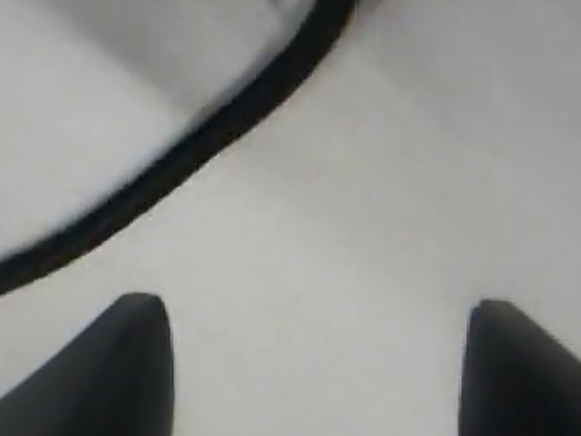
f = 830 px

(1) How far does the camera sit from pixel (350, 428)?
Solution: 23.6 cm
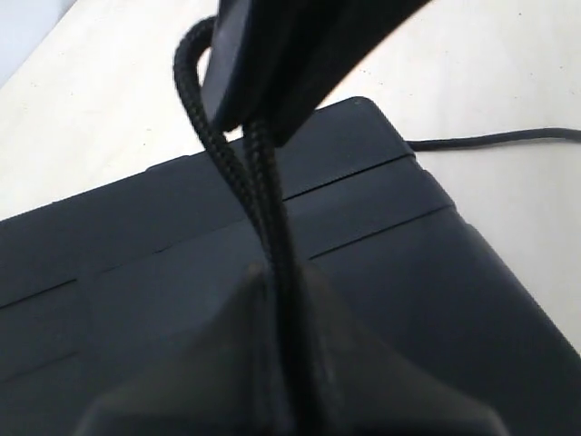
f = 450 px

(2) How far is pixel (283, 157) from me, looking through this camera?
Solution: 25.5 cm
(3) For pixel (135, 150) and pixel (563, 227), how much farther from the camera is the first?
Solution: 10.3 cm
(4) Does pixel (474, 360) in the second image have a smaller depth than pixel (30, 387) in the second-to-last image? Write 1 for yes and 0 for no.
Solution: 0
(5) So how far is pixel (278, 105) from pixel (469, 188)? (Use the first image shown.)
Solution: 4.7 cm
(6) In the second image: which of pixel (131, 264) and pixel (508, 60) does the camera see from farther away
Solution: pixel (508, 60)
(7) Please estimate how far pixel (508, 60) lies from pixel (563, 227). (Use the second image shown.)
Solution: 15.8 cm
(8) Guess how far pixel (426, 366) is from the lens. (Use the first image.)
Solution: 21.9 cm
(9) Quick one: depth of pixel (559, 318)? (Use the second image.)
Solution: 23.4 cm
